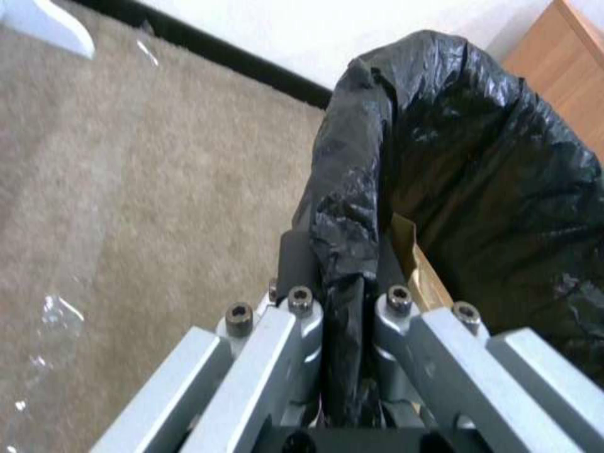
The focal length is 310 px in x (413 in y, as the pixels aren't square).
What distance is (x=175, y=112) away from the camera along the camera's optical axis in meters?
0.641

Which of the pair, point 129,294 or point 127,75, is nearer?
point 129,294

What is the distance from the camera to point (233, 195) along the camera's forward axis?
62.1cm

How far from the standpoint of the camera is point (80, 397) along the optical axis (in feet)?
1.310

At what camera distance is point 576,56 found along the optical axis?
23.33 inches

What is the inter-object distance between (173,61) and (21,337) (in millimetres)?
493

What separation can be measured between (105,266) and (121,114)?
0.786 feet

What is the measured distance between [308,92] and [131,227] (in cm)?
50.5

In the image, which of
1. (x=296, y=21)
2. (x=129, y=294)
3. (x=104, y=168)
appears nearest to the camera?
(x=129, y=294)

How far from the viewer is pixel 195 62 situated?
0.721m

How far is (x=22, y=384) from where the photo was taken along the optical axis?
1.252ft

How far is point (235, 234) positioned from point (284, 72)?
0.370 meters

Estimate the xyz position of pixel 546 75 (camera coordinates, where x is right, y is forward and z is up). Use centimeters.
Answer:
(51.5, 63.8, 23.8)

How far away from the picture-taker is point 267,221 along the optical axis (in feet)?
2.076

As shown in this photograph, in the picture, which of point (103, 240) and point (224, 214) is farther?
point (224, 214)

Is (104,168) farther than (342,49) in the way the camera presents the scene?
No

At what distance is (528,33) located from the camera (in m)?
0.687

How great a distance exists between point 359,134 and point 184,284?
45.7 centimetres

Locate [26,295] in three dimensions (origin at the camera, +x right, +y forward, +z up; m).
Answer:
(-0.374, 0.417, -0.070)

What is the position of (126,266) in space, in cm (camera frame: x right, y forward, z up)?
(-27.5, 48.4, -4.7)

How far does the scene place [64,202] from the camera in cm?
48.4

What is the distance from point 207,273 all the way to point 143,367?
0.481 feet

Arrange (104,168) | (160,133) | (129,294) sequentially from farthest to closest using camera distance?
(160,133) > (104,168) > (129,294)
